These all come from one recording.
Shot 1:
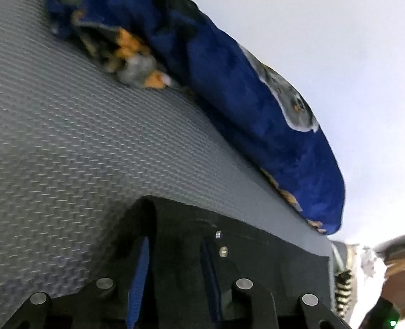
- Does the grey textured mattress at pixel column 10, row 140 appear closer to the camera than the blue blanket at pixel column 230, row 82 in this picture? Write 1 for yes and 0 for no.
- 1
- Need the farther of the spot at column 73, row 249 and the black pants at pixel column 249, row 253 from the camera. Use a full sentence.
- As for the spot at column 73, row 249 and the black pants at pixel column 249, row 253, the farther away is the black pants at pixel column 249, row 253.
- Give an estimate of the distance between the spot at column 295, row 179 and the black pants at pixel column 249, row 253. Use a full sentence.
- The real-world distance between the spot at column 295, row 179 and the black pants at pixel column 249, row 253 is approximately 13.6cm.
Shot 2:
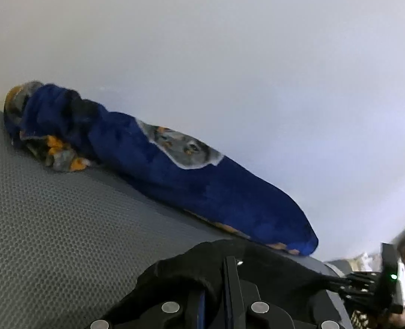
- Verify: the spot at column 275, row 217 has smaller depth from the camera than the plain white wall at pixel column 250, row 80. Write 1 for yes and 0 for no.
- 0
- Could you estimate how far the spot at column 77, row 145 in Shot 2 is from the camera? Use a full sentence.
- In camera coordinates, the spot at column 77, row 145 in Shot 2 has a depth of 27.2cm.
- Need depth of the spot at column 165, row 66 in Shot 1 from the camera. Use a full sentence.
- Relative to the camera, the spot at column 165, row 66 in Shot 1 sits at a depth of 18.7cm.
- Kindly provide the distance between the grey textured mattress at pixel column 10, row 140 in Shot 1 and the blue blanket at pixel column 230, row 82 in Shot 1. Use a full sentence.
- The actual distance between the grey textured mattress at pixel column 10, row 140 in Shot 1 and the blue blanket at pixel column 230, row 82 in Shot 1 is close to 17.6cm.
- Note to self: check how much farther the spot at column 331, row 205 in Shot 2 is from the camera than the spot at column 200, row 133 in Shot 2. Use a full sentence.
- The extra depth of the spot at column 331, row 205 in Shot 2 over the spot at column 200, row 133 in Shot 2 is 23.4cm.
